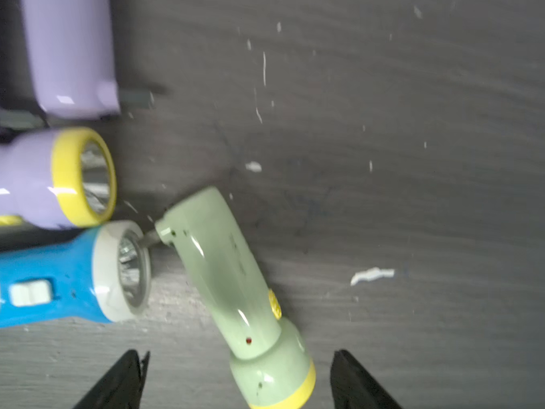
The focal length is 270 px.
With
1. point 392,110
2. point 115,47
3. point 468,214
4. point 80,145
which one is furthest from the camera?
point 468,214

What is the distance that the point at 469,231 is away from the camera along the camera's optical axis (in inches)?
8.30

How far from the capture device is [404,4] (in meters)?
0.183

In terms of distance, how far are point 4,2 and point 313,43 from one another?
0.553 ft

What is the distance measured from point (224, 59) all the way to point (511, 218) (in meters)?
0.229

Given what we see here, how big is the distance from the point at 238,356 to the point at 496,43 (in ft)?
0.824

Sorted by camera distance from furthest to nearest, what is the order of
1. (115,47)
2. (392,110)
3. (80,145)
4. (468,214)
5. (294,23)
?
(468,214) > (392,110) > (294,23) > (115,47) > (80,145)

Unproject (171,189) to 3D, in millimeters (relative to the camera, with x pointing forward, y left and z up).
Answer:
(157, 62, 8)

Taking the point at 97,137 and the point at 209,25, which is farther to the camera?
the point at 209,25

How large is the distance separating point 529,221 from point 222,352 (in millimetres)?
240

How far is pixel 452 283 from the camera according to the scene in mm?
212

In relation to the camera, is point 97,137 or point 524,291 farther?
point 524,291

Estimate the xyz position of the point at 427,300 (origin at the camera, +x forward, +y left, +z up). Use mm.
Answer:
(208, -110, -65)

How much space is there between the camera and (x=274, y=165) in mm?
172

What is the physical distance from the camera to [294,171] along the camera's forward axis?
0.176 metres

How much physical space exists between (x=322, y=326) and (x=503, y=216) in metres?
0.153

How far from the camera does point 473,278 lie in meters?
0.216

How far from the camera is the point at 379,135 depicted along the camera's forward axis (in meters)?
0.187

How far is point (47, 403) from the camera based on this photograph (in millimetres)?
151

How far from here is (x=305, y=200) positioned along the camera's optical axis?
17.9cm

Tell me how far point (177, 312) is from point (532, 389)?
0.287 m

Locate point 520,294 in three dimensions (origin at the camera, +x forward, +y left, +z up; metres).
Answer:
(0.227, -0.186, -0.064)

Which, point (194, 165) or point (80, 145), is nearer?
point (80, 145)
